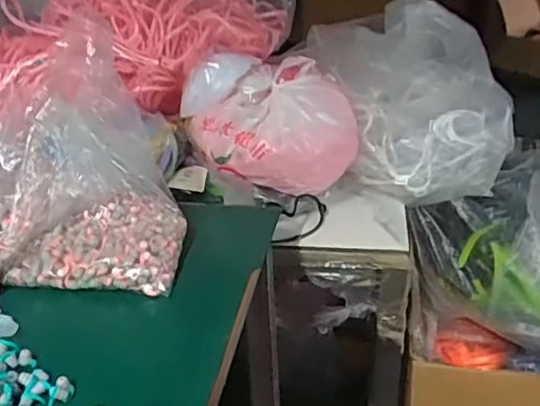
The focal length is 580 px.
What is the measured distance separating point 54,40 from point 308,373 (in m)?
1.051

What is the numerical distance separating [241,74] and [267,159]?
0.534 ft

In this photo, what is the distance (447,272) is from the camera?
36.74 inches

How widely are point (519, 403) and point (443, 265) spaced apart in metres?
0.241

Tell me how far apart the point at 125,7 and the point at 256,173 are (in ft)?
0.984

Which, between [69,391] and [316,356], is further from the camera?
[316,356]

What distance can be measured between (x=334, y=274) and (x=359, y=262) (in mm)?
43

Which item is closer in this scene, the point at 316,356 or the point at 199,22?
the point at 199,22

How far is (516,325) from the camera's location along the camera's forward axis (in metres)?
0.865

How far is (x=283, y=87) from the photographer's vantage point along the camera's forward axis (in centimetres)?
86.0

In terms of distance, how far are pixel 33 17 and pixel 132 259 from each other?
0.452 meters

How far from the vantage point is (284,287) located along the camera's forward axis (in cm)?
87.9

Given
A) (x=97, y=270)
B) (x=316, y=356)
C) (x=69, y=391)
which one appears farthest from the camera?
(x=316, y=356)

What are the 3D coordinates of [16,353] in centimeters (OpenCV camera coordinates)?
(-23.2, 13.8, 52.6)

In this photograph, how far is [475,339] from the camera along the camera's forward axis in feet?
3.100

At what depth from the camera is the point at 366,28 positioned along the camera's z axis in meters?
1.020

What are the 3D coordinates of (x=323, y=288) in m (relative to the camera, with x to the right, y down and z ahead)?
(0.081, 0.130, 0.872)

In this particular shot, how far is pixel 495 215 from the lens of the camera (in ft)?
2.854

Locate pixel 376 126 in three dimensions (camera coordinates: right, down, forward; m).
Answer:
(0.181, -0.130, 0.973)

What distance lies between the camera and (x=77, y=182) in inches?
26.16

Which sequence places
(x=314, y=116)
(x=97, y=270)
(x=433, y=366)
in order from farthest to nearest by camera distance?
(x=433, y=366), (x=314, y=116), (x=97, y=270)

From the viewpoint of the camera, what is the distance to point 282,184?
0.863m

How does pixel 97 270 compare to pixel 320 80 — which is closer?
pixel 97 270
